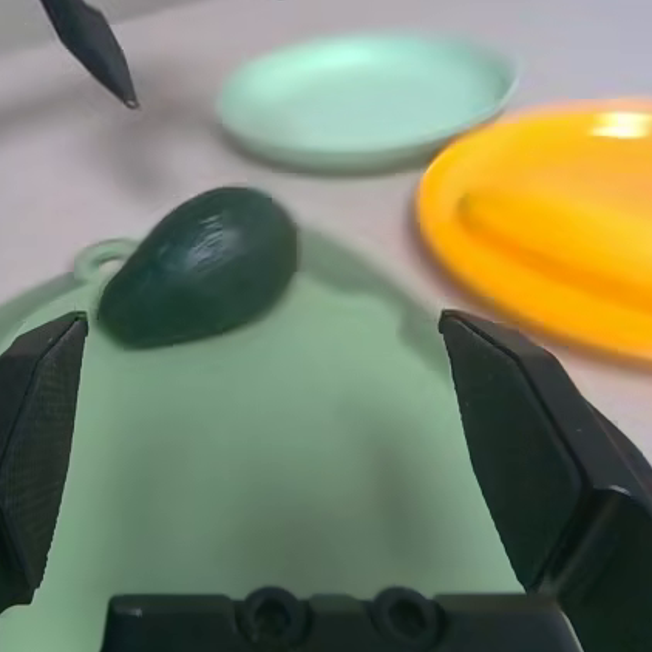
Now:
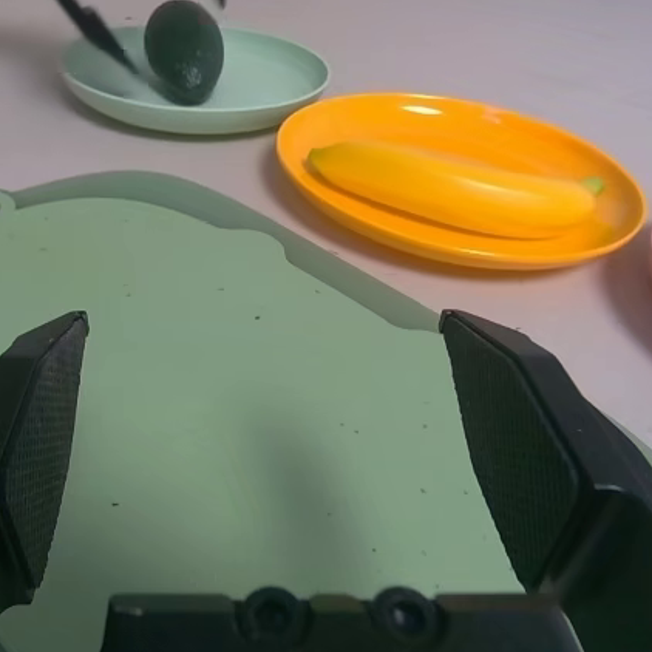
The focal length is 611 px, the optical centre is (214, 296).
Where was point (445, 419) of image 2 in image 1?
hidden
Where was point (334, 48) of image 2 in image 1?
[539, 47]
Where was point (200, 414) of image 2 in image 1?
[252, 513]
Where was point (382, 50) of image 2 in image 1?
[605, 42]
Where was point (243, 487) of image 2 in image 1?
hidden
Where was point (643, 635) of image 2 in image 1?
on the gripper
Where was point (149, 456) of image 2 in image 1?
[188, 553]
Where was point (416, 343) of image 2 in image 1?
hidden
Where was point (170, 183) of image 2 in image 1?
[299, 231]
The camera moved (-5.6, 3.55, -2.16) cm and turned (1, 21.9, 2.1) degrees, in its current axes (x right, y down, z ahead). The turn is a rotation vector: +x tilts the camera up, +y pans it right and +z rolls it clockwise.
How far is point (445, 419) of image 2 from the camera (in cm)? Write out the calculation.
Match in image 1: hidden, so can't triangulate
Depth by eye ≈ 21.7 cm
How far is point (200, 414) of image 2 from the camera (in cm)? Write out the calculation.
Match in image 1: (252, 513)
Lens distortion: small
With the camera's turn undone = (252, 513) rotated by (-1, -21.9, -2.1) degrees = (20, 539)
Disparity in x = 20 − 200 = -180 px
Pixels from centre = 20 − 214 = -194 px
Depth = (focal length × move right − pixels from centre × move ahead) / disparity = (611 × (-5.6) − (-194) × (-2.16)) / (-180) = (-3421.6 − 419.04) / (-180) = -3840.64 / (-180) = 21.3 cm
